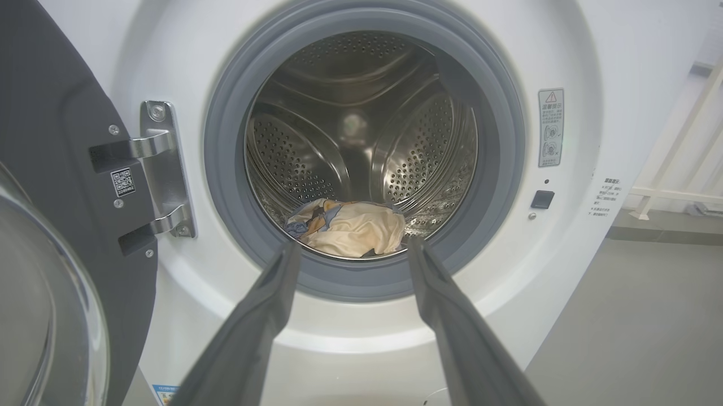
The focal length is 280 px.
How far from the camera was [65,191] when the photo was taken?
17.5cm

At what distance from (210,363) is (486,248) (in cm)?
35.2

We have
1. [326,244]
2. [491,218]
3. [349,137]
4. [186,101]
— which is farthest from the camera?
[349,137]

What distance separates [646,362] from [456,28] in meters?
0.961

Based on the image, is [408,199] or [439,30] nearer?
[439,30]

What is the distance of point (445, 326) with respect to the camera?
7.3 cm

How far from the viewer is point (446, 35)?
0.237 meters

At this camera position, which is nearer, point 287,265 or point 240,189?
point 287,265

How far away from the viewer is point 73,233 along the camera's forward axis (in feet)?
0.602

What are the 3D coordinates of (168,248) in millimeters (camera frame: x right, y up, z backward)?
(-218, -36, -310)

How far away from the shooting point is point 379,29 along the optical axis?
23.2 cm

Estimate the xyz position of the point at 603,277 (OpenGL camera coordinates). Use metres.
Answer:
(0.906, -0.226, -1.000)

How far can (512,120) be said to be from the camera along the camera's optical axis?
0.277m

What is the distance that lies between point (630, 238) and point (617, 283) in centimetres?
49.6

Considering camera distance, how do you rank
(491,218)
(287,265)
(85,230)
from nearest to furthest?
(287,265), (85,230), (491,218)

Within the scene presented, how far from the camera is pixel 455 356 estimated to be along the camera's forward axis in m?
0.066

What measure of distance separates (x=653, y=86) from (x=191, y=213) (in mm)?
486

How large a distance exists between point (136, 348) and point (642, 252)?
1.730 m

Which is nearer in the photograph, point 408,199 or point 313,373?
point 313,373

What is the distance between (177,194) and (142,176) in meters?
0.053

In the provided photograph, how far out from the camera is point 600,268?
3.439 feet

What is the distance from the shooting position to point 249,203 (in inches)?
13.06

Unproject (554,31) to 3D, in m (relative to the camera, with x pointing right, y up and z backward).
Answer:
(0.176, 0.168, -0.240)
